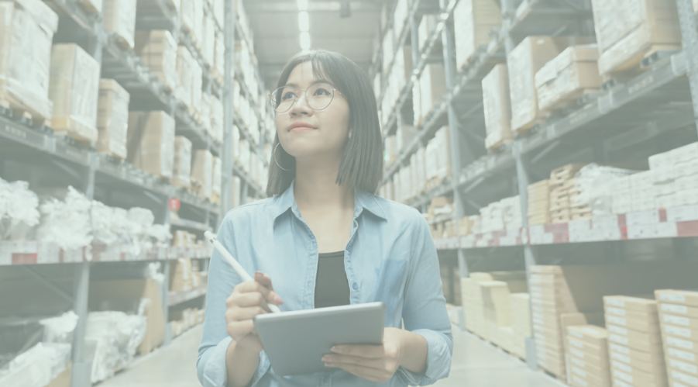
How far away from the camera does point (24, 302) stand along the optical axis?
3.64 m

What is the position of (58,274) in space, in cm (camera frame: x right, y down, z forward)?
(-250, 70, 423)

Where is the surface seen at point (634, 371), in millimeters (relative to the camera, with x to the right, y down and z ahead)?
(1504, 938, 2592)

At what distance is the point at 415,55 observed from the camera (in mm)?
7992

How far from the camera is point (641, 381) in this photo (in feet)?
8.34

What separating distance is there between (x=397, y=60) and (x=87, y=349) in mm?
7136

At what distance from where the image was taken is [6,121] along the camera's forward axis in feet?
8.14

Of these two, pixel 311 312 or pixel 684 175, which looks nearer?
pixel 311 312

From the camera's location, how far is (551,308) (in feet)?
11.3

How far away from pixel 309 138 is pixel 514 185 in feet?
18.9

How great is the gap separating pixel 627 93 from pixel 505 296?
8.05ft

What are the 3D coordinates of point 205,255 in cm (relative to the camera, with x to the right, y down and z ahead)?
(-199, 86, 684)

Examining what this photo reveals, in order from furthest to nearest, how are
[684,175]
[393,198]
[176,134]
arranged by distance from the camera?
[393,198] → [176,134] → [684,175]

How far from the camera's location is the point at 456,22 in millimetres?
5414

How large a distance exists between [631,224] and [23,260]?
10.4 ft

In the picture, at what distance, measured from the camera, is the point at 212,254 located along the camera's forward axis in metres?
1.42

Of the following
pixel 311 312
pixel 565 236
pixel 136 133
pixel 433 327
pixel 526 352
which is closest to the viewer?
pixel 311 312

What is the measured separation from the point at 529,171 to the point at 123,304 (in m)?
3.67

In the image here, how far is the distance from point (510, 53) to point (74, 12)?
10.7 feet

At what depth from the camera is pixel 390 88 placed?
10.1 meters

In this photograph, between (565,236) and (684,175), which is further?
(565,236)

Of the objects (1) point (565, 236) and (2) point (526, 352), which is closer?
(1) point (565, 236)

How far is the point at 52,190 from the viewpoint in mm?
3441
